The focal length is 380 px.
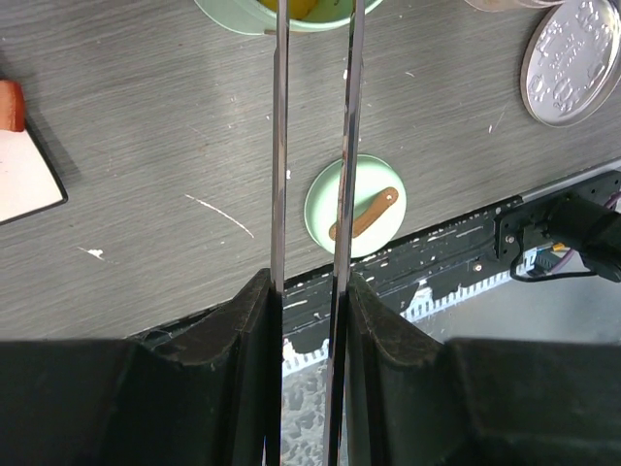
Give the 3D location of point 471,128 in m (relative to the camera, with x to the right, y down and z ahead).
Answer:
(0.174, -0.116, 0.413)

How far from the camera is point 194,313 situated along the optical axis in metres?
0.40

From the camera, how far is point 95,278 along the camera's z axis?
0.35 m

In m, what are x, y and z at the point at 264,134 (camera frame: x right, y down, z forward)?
(-0.042, -0.091, 0.344)

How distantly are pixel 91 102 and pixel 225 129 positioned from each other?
10.4 cm

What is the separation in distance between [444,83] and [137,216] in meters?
0.32

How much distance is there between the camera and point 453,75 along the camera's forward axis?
378mm

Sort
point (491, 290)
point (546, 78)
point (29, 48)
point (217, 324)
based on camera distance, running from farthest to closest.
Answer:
point (491, 290), point (546, 78), point (29, 48), point (217, 324)

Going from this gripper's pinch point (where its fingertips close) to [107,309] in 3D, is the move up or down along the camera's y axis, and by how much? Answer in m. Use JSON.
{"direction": "down", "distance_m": 0.056}

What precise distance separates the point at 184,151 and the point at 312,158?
0.12 m

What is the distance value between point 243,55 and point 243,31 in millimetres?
19

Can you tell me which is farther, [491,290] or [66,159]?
[491,290]

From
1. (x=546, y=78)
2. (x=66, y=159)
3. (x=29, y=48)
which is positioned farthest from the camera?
(x=546, y=78)

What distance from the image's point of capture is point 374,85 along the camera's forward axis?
0.36 meters

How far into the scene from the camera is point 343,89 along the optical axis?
1.147ft

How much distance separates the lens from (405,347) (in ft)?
0.25

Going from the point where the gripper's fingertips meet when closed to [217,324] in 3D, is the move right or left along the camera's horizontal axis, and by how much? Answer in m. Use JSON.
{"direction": "left", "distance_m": 0.020}

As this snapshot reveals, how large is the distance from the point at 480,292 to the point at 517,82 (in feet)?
0.91

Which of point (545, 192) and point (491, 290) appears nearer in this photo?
point (545, 192)

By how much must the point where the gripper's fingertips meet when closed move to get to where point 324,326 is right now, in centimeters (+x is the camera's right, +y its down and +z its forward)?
(1.9, 9.5, 31.6)

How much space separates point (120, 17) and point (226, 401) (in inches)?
12.12

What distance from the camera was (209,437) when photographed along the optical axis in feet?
0.20

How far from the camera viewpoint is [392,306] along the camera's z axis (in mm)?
488

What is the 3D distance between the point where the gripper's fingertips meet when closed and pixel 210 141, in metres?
0.22

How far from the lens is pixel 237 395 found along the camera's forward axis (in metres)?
0.07

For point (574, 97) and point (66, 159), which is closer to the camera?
point (66, 159)

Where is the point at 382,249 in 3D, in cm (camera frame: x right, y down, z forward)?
(8.4, 1.6, 44.8)
